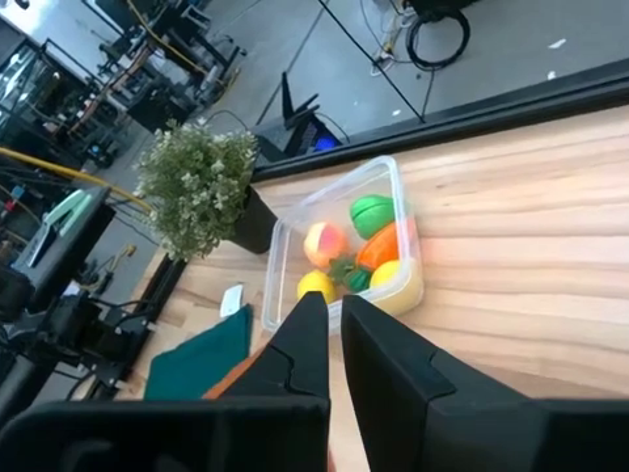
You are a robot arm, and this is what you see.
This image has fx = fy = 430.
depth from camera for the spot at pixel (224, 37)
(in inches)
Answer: Close to 187 inches.
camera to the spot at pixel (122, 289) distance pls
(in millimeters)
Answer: The camera is 3192 millimeters from the spot at pixel (122, 289).
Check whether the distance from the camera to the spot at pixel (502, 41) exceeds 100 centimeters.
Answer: Yes.
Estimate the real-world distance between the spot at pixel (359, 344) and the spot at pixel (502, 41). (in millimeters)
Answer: I'd say 2179 millimeters.
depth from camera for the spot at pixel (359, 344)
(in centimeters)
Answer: Approximately 9 centimeters.
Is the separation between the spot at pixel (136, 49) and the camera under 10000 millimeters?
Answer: Yes.
